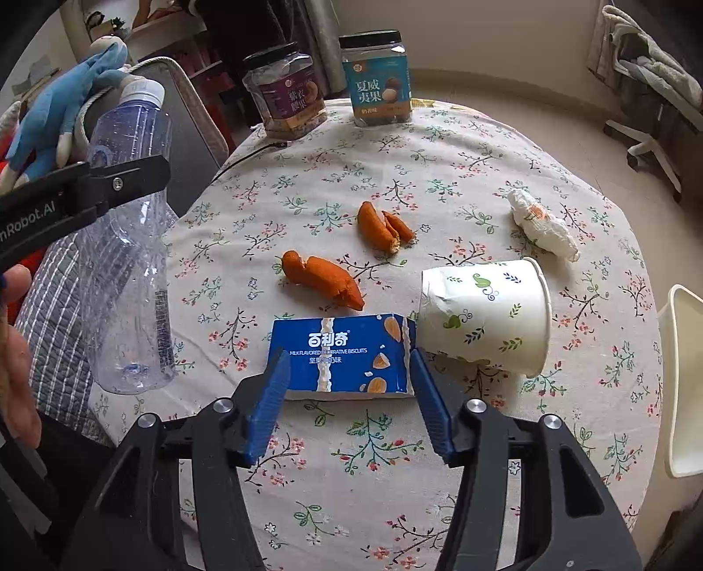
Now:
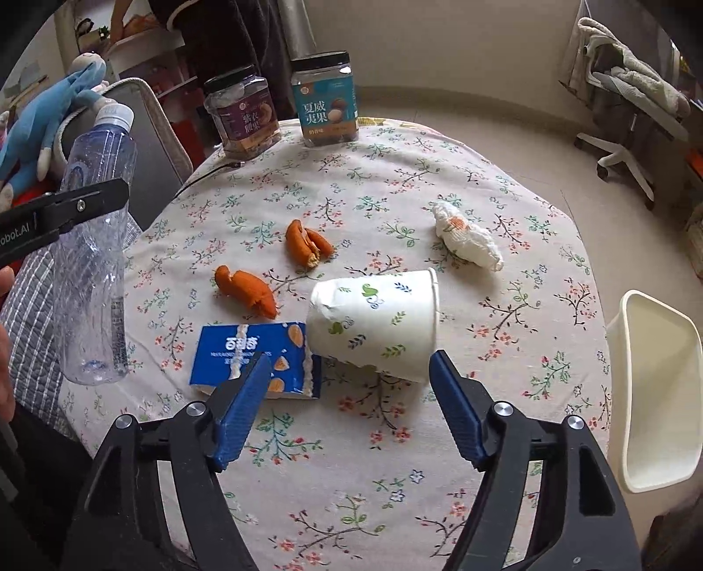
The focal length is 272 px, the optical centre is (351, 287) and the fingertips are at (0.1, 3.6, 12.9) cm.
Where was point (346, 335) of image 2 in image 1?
[463, 329]
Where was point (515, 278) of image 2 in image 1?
[586, 268]
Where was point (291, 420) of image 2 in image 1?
[388, 421]
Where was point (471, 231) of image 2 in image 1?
[551, 221]
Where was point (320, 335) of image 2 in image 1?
[434, 330]
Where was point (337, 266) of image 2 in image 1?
[419, 252]
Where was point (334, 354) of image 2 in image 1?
[445, 349]
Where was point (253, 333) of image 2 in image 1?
[341, 327]
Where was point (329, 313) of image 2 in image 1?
[445, 306]
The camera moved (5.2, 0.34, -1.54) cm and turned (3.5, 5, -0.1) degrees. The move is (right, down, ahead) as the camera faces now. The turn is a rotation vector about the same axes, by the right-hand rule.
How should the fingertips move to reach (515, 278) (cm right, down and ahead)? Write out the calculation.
In image 1: (586, 268)
Lens distortion: too large to triangulate
Depth by eye ≈ 21.5 cm
Right of the camera ≈ 14.9 cm
Down from the camera ≈ -0.8 cm
Offset = (right, down, depth) - fingertips = (14.9, -0.8, 21.5) - (0.1, 3.6, 12.9) = (14.8, -4.4, 8.6) cm
Would closing now pinch that exact spot? no
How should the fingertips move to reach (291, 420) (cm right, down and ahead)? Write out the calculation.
In image 1: (388, 421)
Lens distortion: too large to triangulate
Depth by eye ≈ 17.1 cm
Right of the camera ≈ -4.2 cm
Down from the camera ≈ 9.3 cm
Offset = (right, down, depth) - fingertips = (-4.2, 9.3, 17.1) - (0.1, 3.6, 12.9) = (-4.3, 5.7, 4.2) cm
Would closing now pinch that exact spot? no
